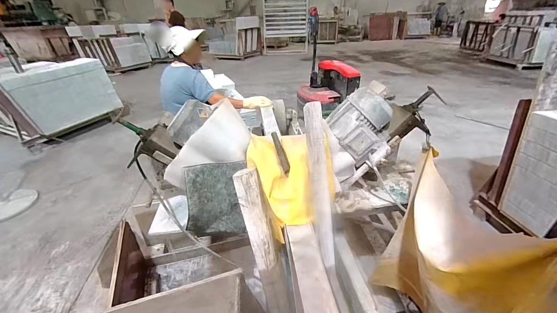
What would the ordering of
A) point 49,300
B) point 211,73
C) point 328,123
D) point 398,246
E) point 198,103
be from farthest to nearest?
point 211,73
point 49,300
point 398,246
point 328,123
point 198,103

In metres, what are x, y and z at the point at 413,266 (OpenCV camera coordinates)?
(0.541, 0.443, 1.024)

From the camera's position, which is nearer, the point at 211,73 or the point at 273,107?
the point at 273,107

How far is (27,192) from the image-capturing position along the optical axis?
6.905ft

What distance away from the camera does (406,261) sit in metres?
1.045

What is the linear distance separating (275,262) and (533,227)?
4.996 ft

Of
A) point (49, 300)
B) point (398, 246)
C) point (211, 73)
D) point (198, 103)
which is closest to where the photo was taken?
point (198, 103)

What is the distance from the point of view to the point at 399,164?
1274mm

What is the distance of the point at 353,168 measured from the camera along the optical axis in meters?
0.891

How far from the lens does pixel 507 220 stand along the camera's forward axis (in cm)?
160.8

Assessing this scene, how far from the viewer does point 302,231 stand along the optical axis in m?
0.752

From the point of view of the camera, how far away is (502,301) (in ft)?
2.117

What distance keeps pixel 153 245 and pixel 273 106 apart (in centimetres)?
116.8

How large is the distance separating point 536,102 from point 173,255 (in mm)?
2228

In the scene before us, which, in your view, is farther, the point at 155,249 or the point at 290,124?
the point at 290,124

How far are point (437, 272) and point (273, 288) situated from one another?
51.1 centimetres

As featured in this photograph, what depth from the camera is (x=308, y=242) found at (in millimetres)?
726

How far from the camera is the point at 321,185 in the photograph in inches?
33.26

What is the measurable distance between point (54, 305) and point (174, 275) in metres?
0.603

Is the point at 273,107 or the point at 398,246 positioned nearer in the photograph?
the point at 398,246

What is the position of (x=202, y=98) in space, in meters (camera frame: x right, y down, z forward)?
(-0.489, -0.373, 1.644)

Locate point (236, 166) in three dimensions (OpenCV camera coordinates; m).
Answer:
(-0.139, 0.032, 0.846)

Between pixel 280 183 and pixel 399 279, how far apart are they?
70.7 cm
